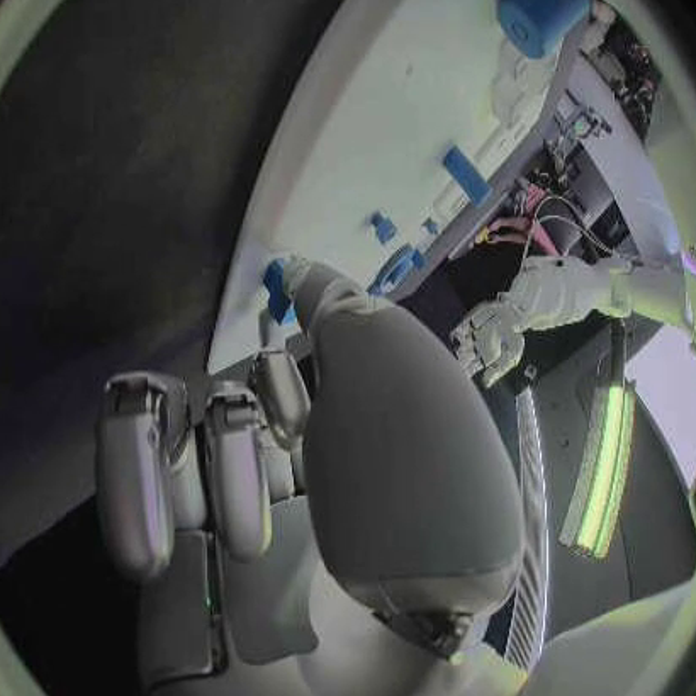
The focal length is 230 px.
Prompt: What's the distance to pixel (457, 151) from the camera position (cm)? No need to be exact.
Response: 13

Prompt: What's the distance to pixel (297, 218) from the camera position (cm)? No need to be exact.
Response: 9

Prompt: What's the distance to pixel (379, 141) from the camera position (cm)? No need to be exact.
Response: 9

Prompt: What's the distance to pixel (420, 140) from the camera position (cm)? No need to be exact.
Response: 10

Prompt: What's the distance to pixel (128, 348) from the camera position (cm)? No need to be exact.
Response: 8

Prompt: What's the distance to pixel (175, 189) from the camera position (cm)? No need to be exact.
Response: 6

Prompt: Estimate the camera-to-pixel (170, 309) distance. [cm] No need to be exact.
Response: 9

